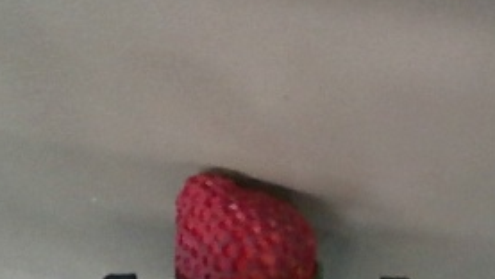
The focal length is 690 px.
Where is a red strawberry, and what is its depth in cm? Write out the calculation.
Position in the image: (245, 244)
Edge pixels: (176, 260), (317, 260)
Span in the image = 317 − 176 = 141 px
Physical span ≈ 3.1 cm
Distance from the camera = focal length × physical span ÷ span in the image = 690 × 3.1 ÷ 141 = 15.2 cm
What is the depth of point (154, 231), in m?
0.17
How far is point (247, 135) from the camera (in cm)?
15.7
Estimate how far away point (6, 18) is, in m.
0.15
